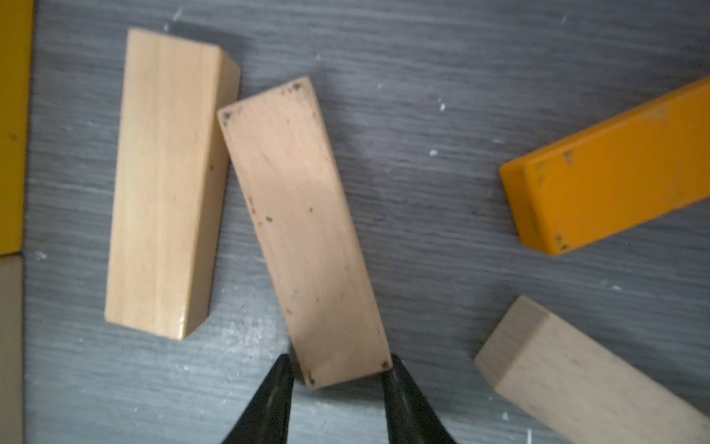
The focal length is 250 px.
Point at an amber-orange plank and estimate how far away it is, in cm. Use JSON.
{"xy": [614, 170], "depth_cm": 6.8}
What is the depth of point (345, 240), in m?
0.076
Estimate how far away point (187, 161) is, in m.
0.076
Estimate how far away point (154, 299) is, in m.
0.082
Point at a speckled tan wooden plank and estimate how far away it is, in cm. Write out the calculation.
Position in the image: (308, 230)
Opposite edges: (262, 92), (348, 380)
Apparent size = sqrt((348 - 262)**2 + (380 - 92)**2) = 301 px
True size ~ 8.8 cm
Depth = focal length * true size / apparent size = 250 * 8.8 / 301 = 7.3 cm
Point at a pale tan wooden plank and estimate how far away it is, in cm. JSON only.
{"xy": [164, 184], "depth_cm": 7.7}
